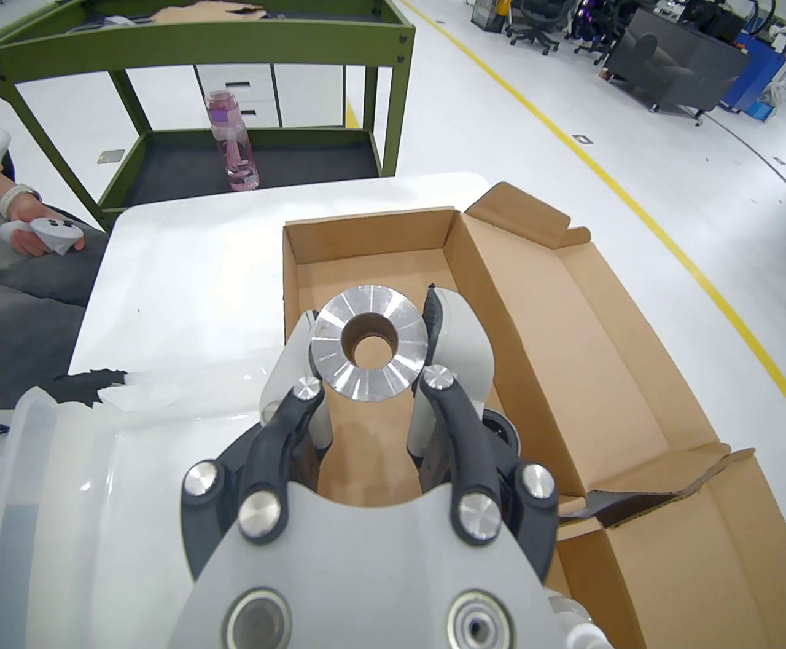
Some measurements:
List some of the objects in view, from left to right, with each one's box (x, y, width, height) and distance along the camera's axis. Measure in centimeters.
- green utility cart: [0, 0, 414, 230]; 42.1 cm
- white drawer cabinet: [196, 64, 78, 39]; 147.1 cm
- pink water bottle: [206, 90, 53, 101]; 63.1 cm
- white drawer cabinet: [238, 100, 42, 28]; 160.0 cm
- white drawer cabinet: [274, 64, 70, 63]; 159.1 cm
- open cardboard box: [284, 183, 502, 464]; 27.4 cm
- black office chair: [505, 0, 70, 55]; 296.0 cm
- black office chair: [574, 0, 81, 66]; 264.1 cm

